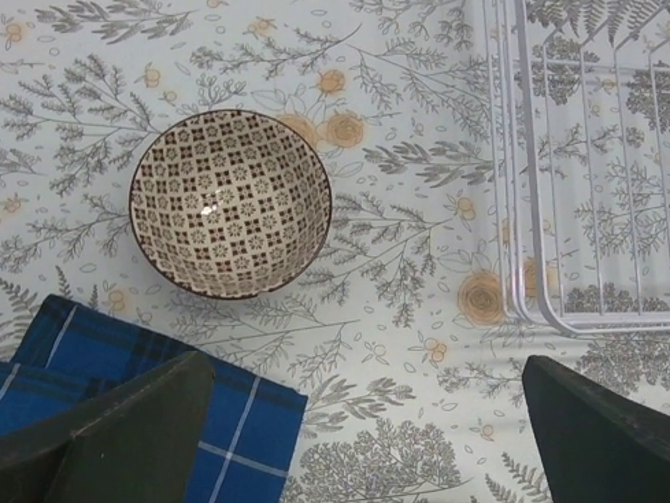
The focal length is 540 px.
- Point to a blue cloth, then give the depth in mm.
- (244, 463), 321 mm
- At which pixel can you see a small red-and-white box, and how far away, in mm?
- I don't see a small red-and-white box.
